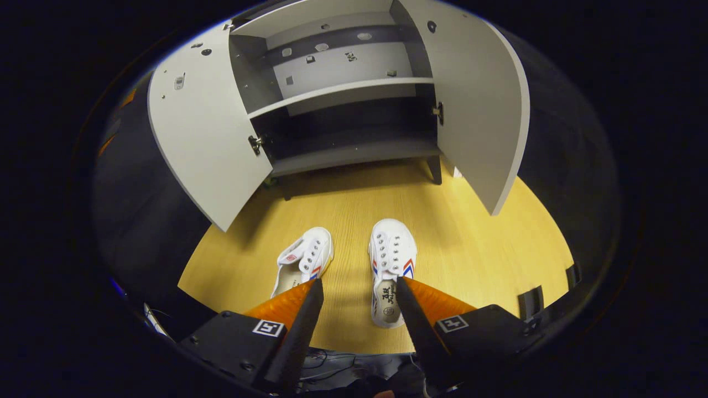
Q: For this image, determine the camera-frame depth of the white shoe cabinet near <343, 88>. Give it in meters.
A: Somewhere near 0.295 m.
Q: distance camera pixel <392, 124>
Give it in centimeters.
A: 57.5 cm from the camera.
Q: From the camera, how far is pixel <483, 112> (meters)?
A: 0.162 m, roughly.
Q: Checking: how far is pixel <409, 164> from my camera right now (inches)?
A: I'd estimate 21.7 in.
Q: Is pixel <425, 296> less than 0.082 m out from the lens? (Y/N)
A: N
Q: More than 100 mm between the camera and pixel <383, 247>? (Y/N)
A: Y
